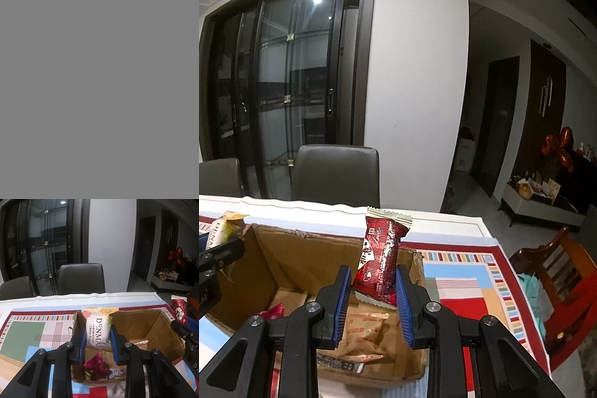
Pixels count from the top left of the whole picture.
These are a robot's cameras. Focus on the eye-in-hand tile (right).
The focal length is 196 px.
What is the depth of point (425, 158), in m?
1.207
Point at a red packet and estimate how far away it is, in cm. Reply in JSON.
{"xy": [380, 259], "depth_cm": 11.3}
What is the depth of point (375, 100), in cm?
102.2
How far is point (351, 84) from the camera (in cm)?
105.3
